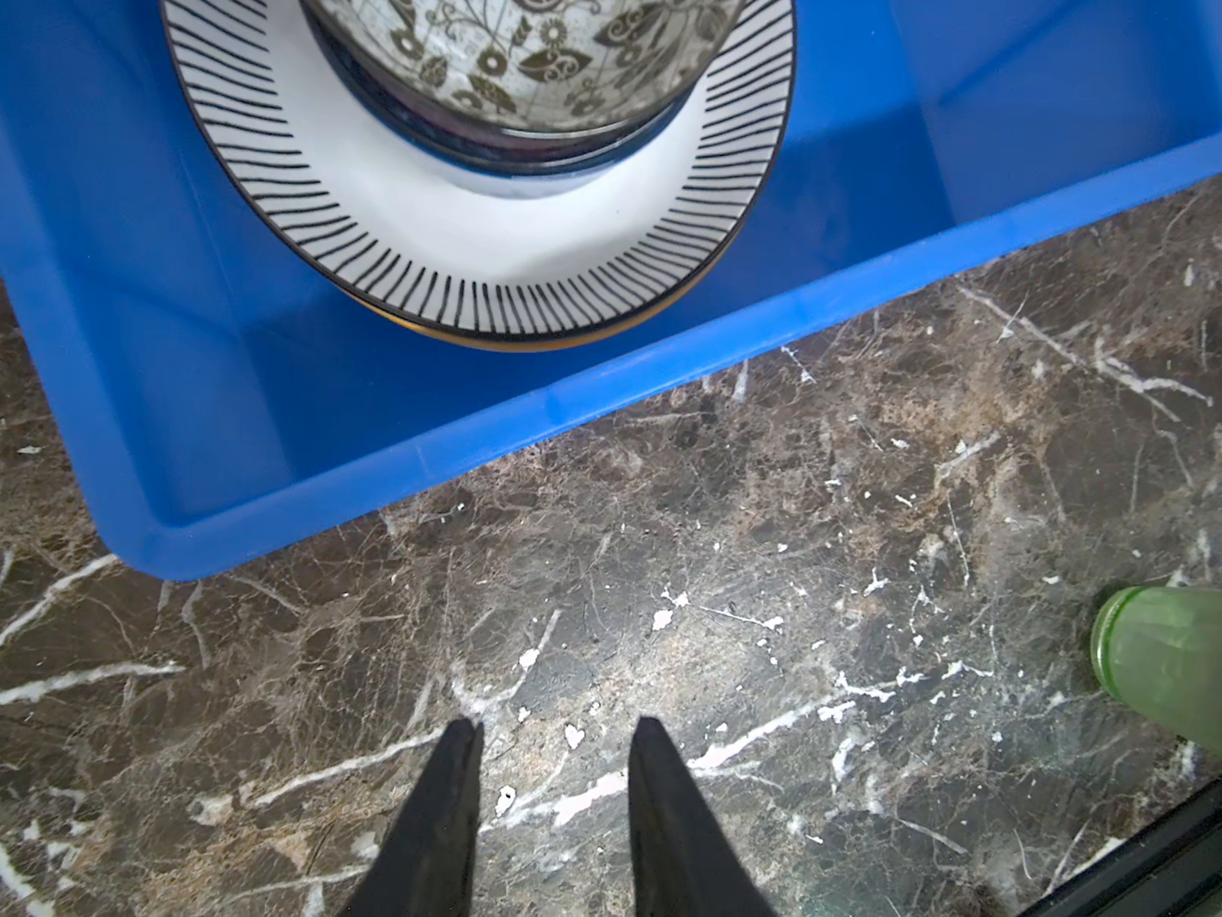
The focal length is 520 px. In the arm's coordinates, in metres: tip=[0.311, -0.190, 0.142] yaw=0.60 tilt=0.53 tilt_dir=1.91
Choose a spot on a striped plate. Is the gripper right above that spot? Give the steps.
Striped plate: pixel (496, 262)
Where the gripper would land: (501, 596)
Gap right in the picture ≈ -0.005 m
Gap up in the picture ≈ 0.122 m
Picture right, in the arm's axes = (cos(yaw), sin(yaw)) = (cos(0.60), sin(0.60)) = (0.825, 0.565)
Picture up, in the arm's axes = (-sin(yaw), cos(yaw)) = (-0.565, 0.825)
Move = gap right · picture right + gap up · picture up = -0.005 · (0.825, 0.565) + 0.122 · (-0.565, 0.825) = (-0.073, 0.098) m
Goal = tip + move = (0.311, -0.190) + (-0.073, 0.098) = (0.238, -0.092) m
Length of the move = √((-0.073)² + 0.098²) = 0.122 m
Lined up (within 0.02 m)? 0.122 ≥ 0.02, so no
